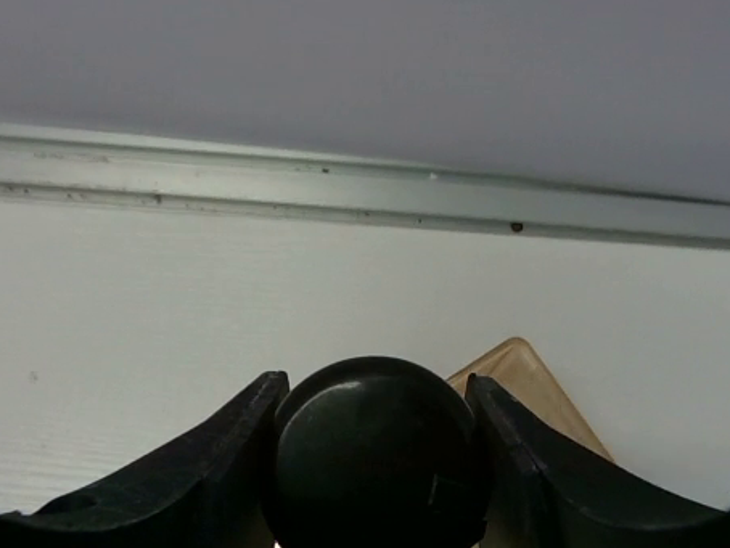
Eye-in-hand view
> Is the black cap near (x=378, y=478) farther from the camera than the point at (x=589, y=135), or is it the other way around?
The point at (x=589, y=135) is more distant.
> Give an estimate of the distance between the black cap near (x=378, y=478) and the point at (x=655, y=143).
27.3cm
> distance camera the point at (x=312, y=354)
I'd estimate 30.7cm.
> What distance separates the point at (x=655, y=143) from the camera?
The point at (x=655, y=143) sits about 31.2cm away.
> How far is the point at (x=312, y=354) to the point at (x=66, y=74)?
Approximately 17.3cm.
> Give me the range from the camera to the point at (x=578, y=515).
Estimated at 6.4cm.
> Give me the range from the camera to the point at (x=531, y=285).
32.3cm.
